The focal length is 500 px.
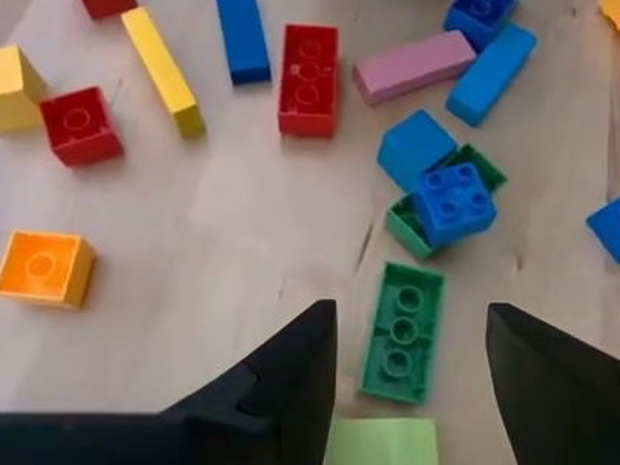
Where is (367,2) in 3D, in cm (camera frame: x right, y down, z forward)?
(3.9, -15.6, 33.5)

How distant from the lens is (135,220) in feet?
0.910

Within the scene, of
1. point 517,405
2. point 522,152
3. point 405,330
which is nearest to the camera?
point 517,405

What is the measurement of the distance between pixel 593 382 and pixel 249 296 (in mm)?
211

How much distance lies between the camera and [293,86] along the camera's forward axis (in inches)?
11.38

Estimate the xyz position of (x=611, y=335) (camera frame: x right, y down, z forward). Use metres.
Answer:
(0.166, 0.057, 0.257)

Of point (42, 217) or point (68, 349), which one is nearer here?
point (68, 349)

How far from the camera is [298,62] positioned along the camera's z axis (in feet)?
0.965

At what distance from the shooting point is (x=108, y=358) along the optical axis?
0.826ft

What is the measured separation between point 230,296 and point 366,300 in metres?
0.071

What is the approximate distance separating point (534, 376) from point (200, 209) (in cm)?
22.8

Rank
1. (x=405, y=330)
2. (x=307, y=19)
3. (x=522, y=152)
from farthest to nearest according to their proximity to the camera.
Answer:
(x=307, y=19) → (x=522, y=152) → (x=405, y=330)

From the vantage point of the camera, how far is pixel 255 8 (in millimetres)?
313

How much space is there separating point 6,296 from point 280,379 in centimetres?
21.8

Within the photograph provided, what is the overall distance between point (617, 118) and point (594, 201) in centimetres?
6.6

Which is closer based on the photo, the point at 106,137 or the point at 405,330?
the point at 405,330

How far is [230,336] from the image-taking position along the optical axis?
0.256 m

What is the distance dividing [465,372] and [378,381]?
2.01 inches

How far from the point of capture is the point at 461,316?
10.24 inches

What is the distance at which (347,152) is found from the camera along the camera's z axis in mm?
294

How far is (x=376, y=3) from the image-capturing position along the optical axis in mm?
334

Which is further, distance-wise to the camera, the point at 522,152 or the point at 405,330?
the point at 522,152

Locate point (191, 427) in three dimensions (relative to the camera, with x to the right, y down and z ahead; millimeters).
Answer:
(-9, 15, 39)
